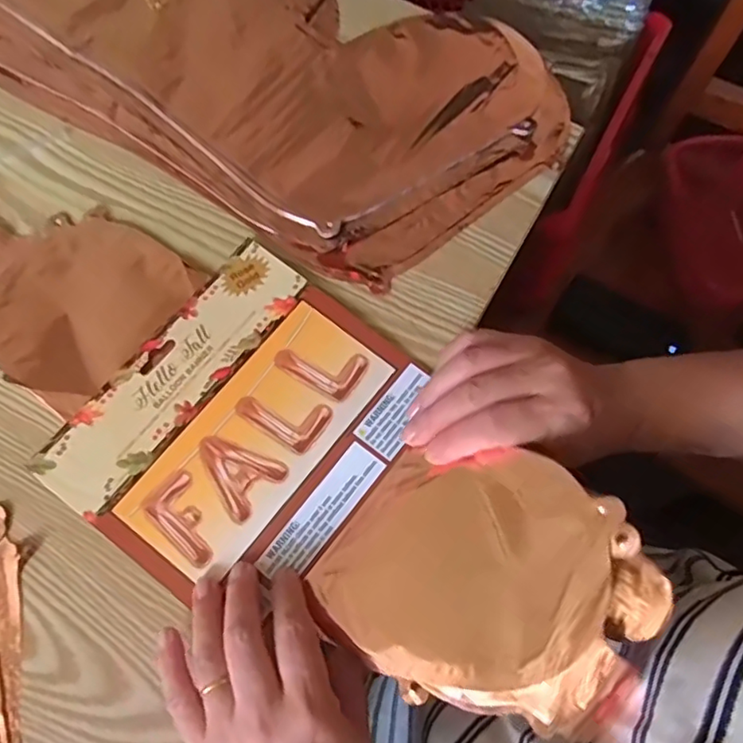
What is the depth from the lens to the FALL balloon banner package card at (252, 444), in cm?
35.2
